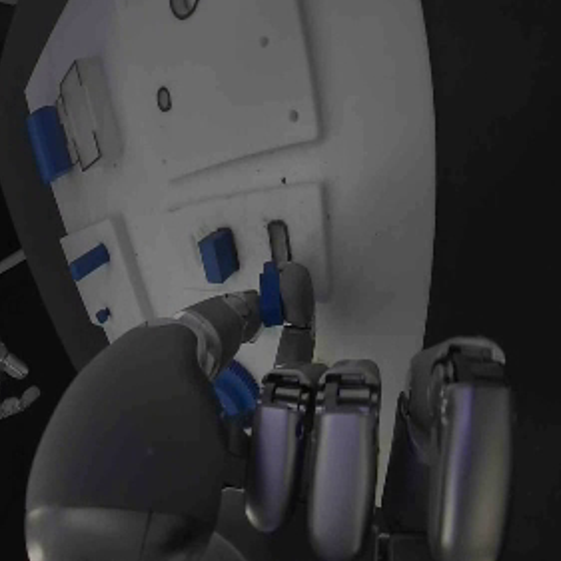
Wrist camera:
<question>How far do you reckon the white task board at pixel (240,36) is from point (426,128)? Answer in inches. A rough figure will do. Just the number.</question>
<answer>4</answer>
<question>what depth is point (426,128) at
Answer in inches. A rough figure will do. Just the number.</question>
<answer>4</answer>
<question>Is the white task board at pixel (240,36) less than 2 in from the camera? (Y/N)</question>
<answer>N.</answer>
